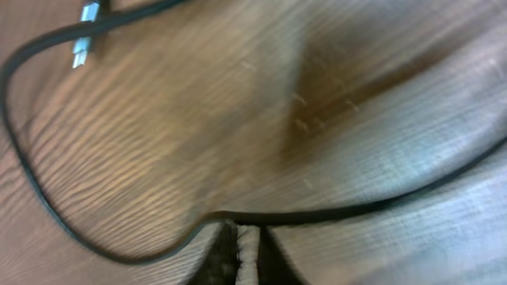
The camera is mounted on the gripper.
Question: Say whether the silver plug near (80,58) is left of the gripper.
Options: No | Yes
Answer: Yes

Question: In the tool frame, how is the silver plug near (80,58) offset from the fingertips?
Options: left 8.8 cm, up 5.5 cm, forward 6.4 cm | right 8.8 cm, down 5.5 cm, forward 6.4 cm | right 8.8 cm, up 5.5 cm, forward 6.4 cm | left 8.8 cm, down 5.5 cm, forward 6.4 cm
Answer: left 8.8 cm, up 5.5 cm, forward 6.4 cm

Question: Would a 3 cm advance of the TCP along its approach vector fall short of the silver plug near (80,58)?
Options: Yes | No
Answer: Yes

